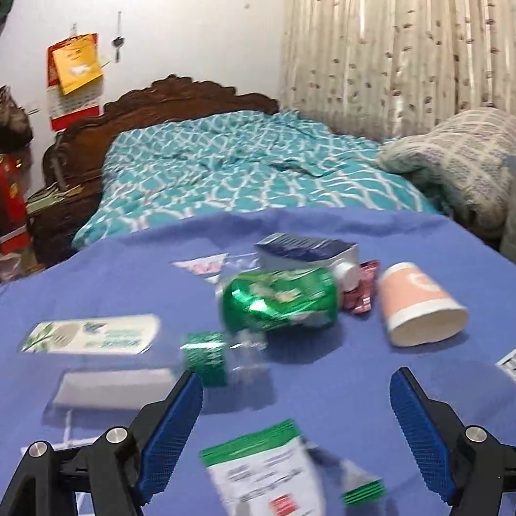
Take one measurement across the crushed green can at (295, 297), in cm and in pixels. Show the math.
True size ≈ 10.2 cm
Edge pixels: (220, 303), (338, 294)
Size in pixels = √((338 - 220)² + (303 - 294)²) = 118 px
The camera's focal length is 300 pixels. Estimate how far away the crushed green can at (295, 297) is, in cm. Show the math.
Depth = focal length · true size / size in pixels = 300 · 10.2 / 118 = 25.9 cm
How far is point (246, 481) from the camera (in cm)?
15.8
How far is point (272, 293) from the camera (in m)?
0.265
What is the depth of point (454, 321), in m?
0.272
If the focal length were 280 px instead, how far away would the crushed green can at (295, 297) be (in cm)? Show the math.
Depth = focal length · true size / size in pixels = 280 · 10.2 / 118 = 24.2 cm
